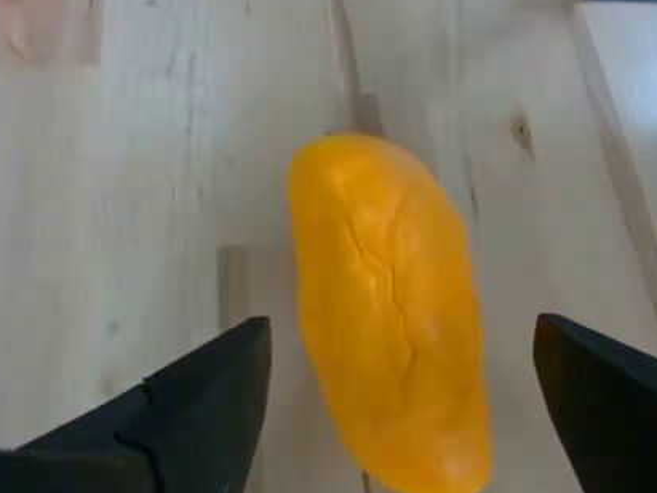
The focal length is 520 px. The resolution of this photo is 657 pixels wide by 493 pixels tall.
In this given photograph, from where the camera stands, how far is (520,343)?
7.25 inches

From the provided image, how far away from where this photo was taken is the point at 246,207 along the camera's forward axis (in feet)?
0.64

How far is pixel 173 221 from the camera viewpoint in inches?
7.58

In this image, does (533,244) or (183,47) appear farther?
(183,47)

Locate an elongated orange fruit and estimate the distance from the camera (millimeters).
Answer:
[394,312], 136 millimeters

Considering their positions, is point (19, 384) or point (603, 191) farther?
point (603, 191)

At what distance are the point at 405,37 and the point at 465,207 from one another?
8.4cm

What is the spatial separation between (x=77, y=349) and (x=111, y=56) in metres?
0.12

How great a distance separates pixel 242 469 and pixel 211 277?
10.3 cm

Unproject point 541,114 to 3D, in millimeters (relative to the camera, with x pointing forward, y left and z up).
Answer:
(221, -93, 57)

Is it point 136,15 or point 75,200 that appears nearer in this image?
point 75,200

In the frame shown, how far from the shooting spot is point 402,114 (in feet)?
0.71

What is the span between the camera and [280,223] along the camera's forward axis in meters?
0.20

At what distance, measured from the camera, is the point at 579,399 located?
0.09 m

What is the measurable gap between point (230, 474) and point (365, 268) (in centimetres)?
6.9

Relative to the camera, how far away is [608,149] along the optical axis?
0.22 metres

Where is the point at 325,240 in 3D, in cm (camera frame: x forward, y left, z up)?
(14.9, 0.1, 0.2)

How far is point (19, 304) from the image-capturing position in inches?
7.03
